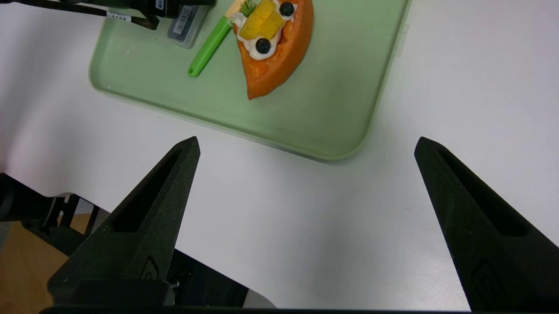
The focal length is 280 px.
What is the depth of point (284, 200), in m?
0.276
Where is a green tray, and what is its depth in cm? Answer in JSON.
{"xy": [309, 118], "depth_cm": 27.6}
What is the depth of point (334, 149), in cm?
26.4
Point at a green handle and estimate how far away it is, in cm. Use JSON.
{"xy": [220, 31], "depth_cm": 31.1}
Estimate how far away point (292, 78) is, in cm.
28.7
